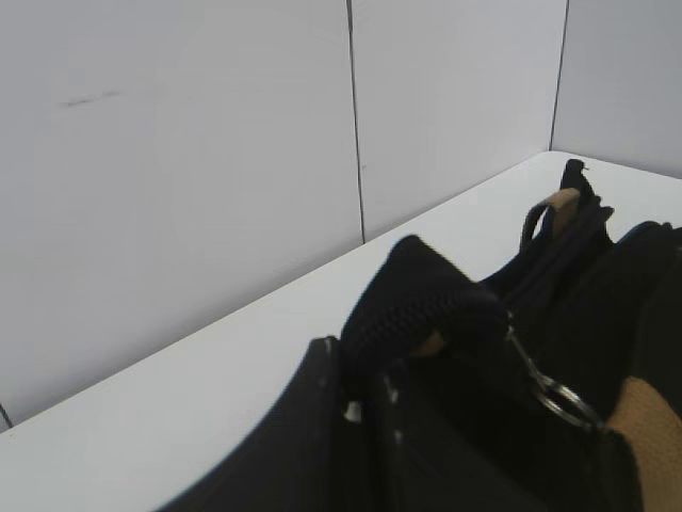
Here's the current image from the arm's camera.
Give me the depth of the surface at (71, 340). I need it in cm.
Approx. 45.0 cm
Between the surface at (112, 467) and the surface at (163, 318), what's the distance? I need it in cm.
Approx. 15.3 cm
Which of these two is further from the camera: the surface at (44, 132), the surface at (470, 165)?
The surface at (470, 165)
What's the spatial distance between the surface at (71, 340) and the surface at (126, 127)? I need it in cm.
Approx. 18.7 cm
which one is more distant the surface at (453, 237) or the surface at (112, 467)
The surface at (453, 237)
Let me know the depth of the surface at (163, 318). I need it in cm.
Approx. 50.4 cm
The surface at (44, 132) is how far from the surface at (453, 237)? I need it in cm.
Approx. 44.2 cm
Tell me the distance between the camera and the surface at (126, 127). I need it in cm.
Approx. 42.2 cm
